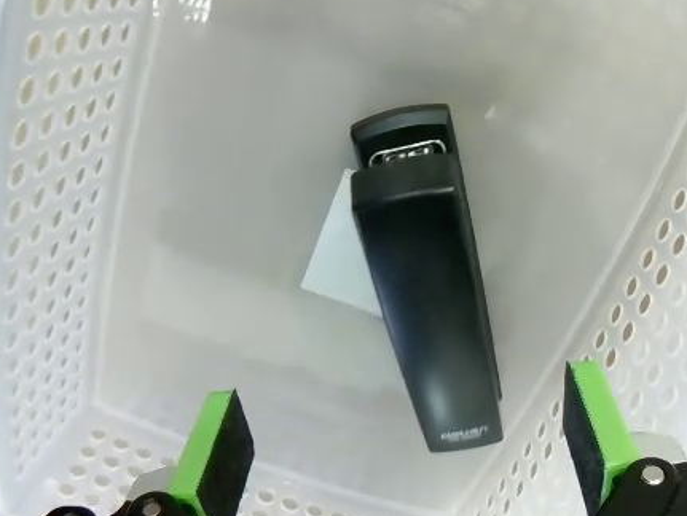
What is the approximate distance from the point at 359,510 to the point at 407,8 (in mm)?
220

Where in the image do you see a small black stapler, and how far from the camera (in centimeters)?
[424, 289], 15.6 centimeters

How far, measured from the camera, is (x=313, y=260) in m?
0.211

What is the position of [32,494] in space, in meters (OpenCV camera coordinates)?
(-0.130, 0.100, 0.205)

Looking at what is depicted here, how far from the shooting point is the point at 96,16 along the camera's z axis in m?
0.143

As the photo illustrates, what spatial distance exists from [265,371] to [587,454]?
15.1 centimetres

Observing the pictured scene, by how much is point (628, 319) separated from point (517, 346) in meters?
0.047

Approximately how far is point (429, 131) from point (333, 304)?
0.078 meters

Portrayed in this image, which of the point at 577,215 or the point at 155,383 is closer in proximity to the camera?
the point at 577,215

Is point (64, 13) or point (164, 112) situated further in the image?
point (164, 112)

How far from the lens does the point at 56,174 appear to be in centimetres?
15.8

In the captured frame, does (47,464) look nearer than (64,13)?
No

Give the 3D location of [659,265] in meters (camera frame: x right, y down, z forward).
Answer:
(0.108, 0.004, 0.179)

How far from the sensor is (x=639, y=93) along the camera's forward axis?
0.172m

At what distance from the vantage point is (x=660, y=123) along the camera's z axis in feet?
0.576

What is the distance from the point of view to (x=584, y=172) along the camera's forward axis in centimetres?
18.7

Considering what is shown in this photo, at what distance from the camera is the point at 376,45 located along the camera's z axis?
0.574 feet

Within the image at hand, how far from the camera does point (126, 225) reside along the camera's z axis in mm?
211
